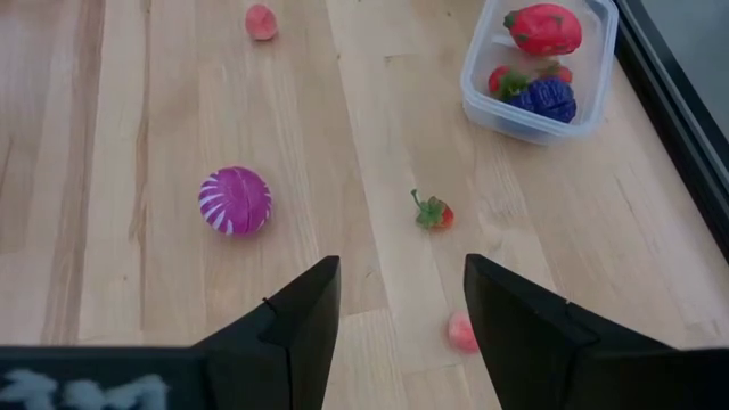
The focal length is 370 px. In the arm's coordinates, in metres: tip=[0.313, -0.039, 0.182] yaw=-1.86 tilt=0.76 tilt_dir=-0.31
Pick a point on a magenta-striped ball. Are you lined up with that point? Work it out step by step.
Magenta-striped ball: at (234, 197)
Spot straight below the gripper: (374, 328)
Offset right in the picture: about -0.107 m
Offset up in the picture: about 0.089 m
Picture right, in the arm's axes = (cos(yaw), sin(yaw)) = (cos(-1.86), sin(-1.86)) = (-0.285, -0.958)
Picture up, in the arm's axes = (-sin(yaw), cos(yaw)) = (0.958, -0.285)
Move = offset right * picture right + offset up * picture up = -0.107 * (-0.285, -0.958) + 0.089 * (0.958, -0.285) = (0.116, 0.077) m
Goal = tip + move = (0.313, -0.039) + (0.116, 0.077) = (0.429, 0.038) m
Length of the move = sqrt(0.116^2 + 0.077^2) = 0.139 m
Lined up (within 0.02 m)? 0.139 >= 0.02, so no
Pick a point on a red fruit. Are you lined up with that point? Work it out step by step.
Red fruit: at (545, 29)
Spot straight below the gripper: (374, 328)
Offset right in the picture: about 0.163 m
Offset up in the picture: about 0.270 m
Picture right, in the arm's axes = (cos(yaw), sin(yaw)) = (cos(-1.86), sin(-1.86)) = (-0.285, -0.958)
Picture up, in the arm's axes = (-sin(yaw), cos(yaw)) = (0.958, -0.285)
Move = offset right * picture right + offset up * picture up = 0.163 * (-0.285, -0.958) + 0.270 * (0.958, -0.285) = (0.212, -0.233) m
Goal = tip + move = (0.313, -0.039) + (0.212, -0.233) = (0.525, -0.272) m
Length of the move = sqrt(0.212^2 + (-0.233)^2) = 0.315 m
Lined up (within 0.02 m)? 0.315 >= 0.02, so no
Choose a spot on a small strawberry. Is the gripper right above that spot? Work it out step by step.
Small strawberry: at (434, 218)
Spot straight below the gripper: (374, 328)
Offset right in the picture: about 0.049 m
Offset up in the picture: about 0.087 m
Picture right, in the arm's axes = (cos(yaw), sin(yaw)) = (cos(-1.86), sin(-1.86)) = (-0.285, -0.958)
Picture up, in the arm's axes = (-sin(yaw), cos(yaw)) = (0.958, -0.285)
Move = offset right * picture right + offset up * picture up = 0.049 * (-0.285, -0.958) + 0.087 * (0.958, -0.285) = (0.069, -0.072) m
Goal = tip + move = (0.313, -0.039) + (0.069, -0.072) = (0.382, -0.111) m
Length of the move = sqrt(0.069^2 + (-0.072)^2) = 0.100 m
Lined up (within 0.02 m)? 0.100 >= 0.02, so no
